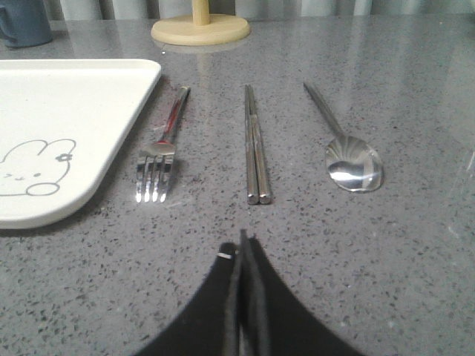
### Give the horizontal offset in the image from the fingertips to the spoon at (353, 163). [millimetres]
right by 77 mm

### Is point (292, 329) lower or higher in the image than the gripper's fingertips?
lower

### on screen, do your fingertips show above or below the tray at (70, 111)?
below

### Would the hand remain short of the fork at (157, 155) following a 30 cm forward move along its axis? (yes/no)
no

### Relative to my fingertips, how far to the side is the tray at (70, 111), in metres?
left by 0.152 m

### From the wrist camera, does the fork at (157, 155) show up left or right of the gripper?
left

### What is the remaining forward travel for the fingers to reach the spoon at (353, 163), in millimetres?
about 138 mm

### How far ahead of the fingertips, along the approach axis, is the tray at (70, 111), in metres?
about 0.227 m

